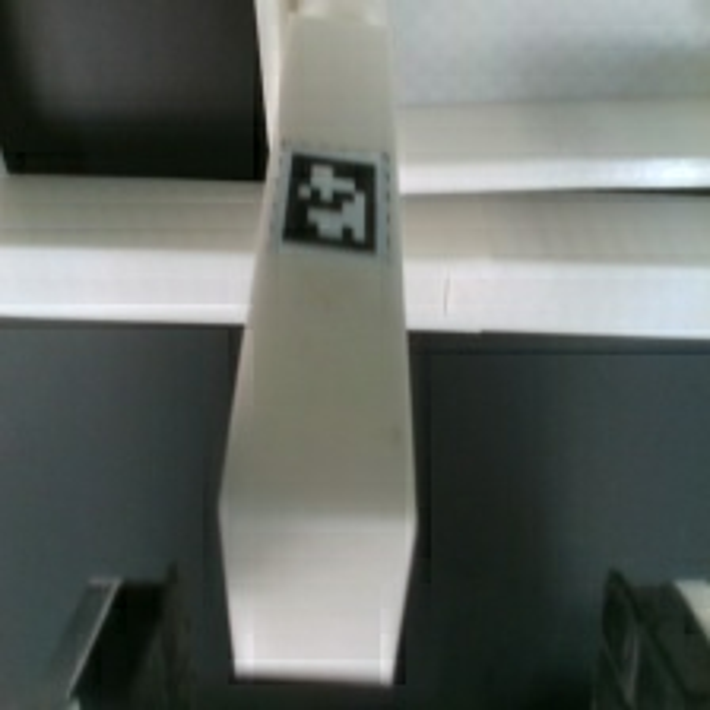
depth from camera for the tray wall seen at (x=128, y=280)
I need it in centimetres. 20.0
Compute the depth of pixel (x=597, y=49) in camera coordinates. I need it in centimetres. 19.1
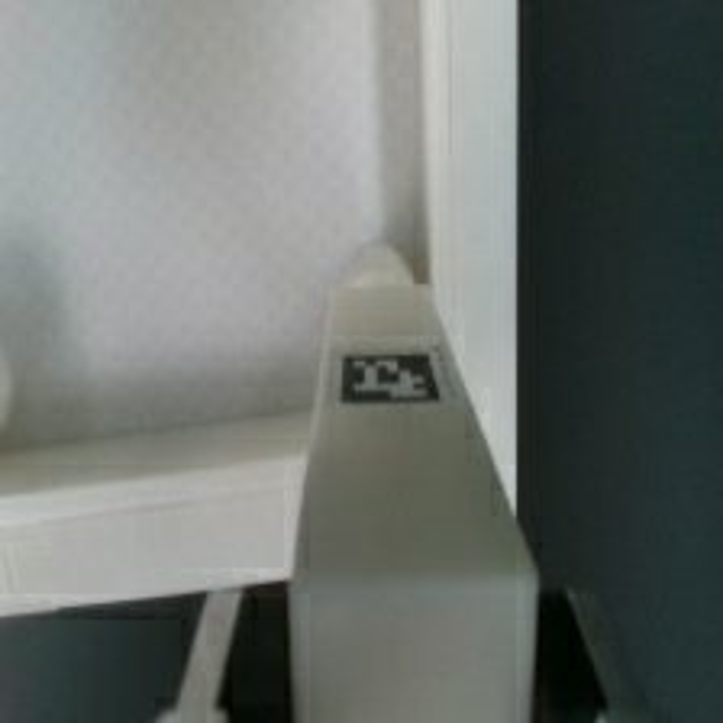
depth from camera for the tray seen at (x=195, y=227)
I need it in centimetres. 19.6
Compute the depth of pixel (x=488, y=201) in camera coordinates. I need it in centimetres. 16.6
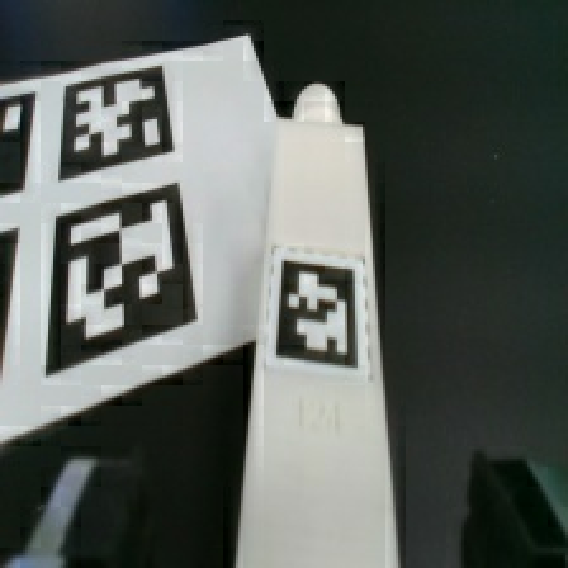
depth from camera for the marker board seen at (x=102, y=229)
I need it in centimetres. 15.9
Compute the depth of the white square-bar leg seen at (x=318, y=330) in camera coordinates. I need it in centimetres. 10.0
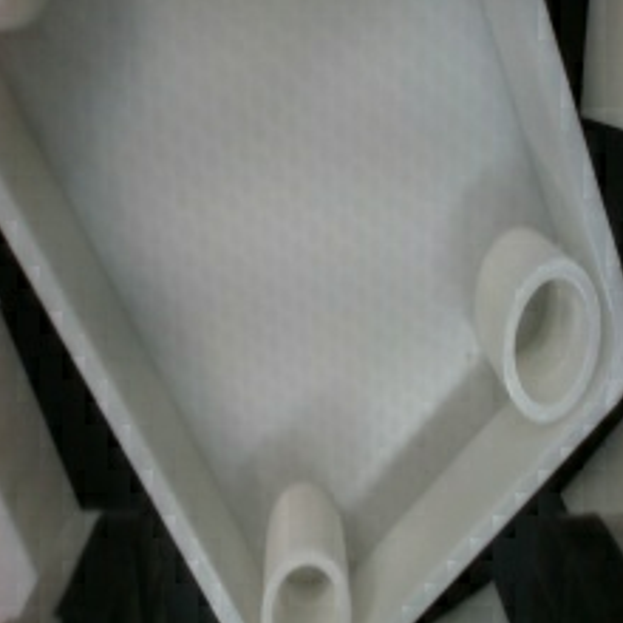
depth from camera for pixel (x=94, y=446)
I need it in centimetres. 18.4
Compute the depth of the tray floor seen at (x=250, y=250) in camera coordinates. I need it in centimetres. 17.1
